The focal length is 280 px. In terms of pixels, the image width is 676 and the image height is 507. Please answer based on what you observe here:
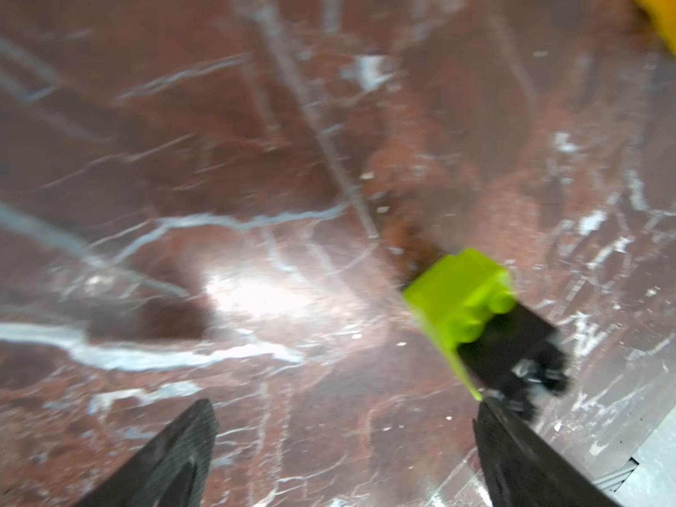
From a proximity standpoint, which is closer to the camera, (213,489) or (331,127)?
(331,127)

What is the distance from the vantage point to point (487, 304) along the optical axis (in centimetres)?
10.8

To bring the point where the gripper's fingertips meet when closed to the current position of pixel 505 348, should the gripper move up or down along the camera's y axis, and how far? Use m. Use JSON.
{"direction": "up", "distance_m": 0.019}

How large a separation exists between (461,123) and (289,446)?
17.5 cm

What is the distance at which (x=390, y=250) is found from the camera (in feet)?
0.43

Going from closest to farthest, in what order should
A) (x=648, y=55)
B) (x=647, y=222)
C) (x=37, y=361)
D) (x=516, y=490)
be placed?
1. (x=516, y=490)
2. (x=37, y=361)
3. (x=648, y=55)
4. (x=647, y=222)

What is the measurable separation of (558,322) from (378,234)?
18.3cm

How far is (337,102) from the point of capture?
0.10 meters

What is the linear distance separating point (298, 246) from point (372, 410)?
11.6cm

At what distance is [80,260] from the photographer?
0.297 feet

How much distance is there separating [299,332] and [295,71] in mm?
96

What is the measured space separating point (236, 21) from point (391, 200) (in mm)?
75

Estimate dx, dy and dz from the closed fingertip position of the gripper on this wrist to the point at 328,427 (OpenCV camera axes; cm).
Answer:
(-0.8, 4.3, 7.0)

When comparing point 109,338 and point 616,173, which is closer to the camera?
point 109,338

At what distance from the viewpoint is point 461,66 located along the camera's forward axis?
0.352 feet

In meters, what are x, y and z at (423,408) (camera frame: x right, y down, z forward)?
(0.059, 0.099, 0.193)

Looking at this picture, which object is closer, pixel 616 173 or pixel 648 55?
pixel 648 55

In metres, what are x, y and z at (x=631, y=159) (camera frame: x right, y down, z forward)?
(0.176, -0.053, 0.165)

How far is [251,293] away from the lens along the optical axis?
0.12m

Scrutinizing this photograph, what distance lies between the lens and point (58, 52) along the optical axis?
72mm

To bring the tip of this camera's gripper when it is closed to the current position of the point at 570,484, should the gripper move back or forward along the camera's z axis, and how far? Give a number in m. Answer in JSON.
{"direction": "back", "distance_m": 0.036}

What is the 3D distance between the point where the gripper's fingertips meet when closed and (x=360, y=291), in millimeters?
52

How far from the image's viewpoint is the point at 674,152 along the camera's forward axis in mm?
177

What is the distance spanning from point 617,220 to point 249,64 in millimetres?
238

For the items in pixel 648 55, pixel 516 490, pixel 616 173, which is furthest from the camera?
pixel 616 173

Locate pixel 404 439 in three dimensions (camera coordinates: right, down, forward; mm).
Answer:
(47, 122, 199)

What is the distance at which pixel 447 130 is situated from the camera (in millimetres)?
116
